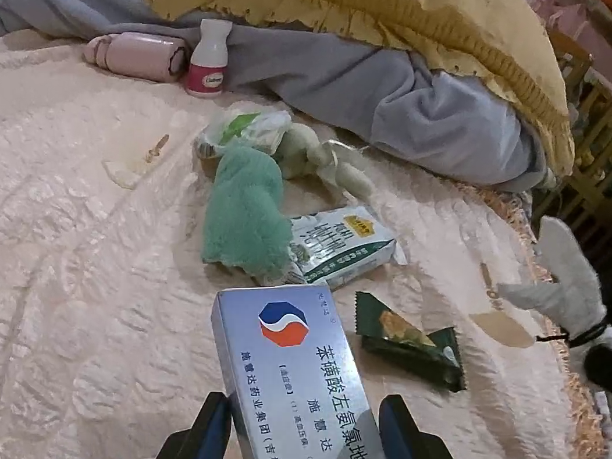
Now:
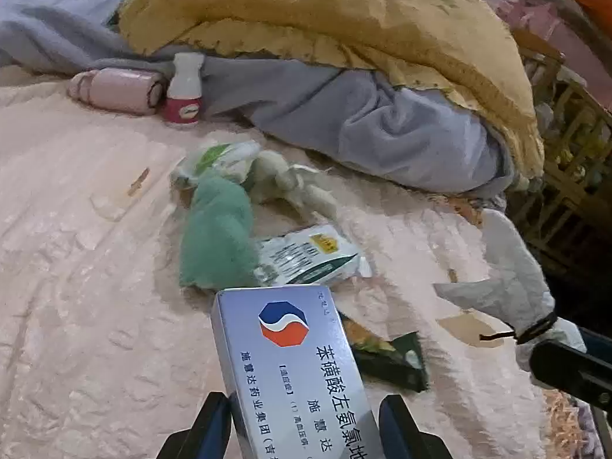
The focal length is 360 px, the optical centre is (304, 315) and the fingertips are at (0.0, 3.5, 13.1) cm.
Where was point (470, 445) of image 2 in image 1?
[504, 450]
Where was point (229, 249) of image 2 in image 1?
[259, 225]
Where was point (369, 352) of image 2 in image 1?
[410, 347]
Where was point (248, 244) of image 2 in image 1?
[280, 220]
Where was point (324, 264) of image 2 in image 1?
[359, 247]
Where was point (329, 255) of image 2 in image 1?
[364, 238]
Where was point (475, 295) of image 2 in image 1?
[538, 297]
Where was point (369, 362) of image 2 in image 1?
[408, 357]
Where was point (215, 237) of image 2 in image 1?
[242, 210]
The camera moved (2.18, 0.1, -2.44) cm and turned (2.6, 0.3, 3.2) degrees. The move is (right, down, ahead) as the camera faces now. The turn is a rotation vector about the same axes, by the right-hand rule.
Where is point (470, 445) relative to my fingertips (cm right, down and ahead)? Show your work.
Match in image 1: (504, 450)
Lens distortion: too large to triangulate
Depth by eye ≈ 23.0 cm
Right of the camera ≈ 12.1 cm
Down from the camera ≈ 9.5 cm
From the fingertips = (right, down, depth) − fingertips = (12.1, 9.5, 23.0) − (0.0, 3.5, 13.1) = (12.1, 6.0, 9.9) cm
Would the fingertips close on that exact spot? no
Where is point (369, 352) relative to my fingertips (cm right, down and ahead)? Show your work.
Match in image 1: (410, 347)
Lens distortion: small
With the camera's turn undone = (410, 347) rotated by (-2.6, -0.3, -3.2) degrees = (411, 358)
Parallax in x = 411 − 369 = 42 px
Pixels from centre = 411 − 304 = 107 px
Depth = (focal length × move right − pixels from centre × move ahead) / parallax = (360 × 2.18 − 107 × (-2.44)) / 42 = (784.8 − (-261.08)) / 42 = 1045.88 / 42 = 24.9 cm
Right of the camera = (x − centre x) × depth / focal length = (369 − 304) × 24.9 / 360 = 4.5 cm
Down from the camera = (y − centre y) × depth / focal length = (352 − 315) × 24.9 / 360 = 2.6 cm
From the fingertips = (right, down, depth) − fingertips = (4.5, 2.6, 24.9) − (0.0, 3.5, 13.1) = (4.5, -0.9, 11.8) cm
Would the fingertips close on that exact spot? no
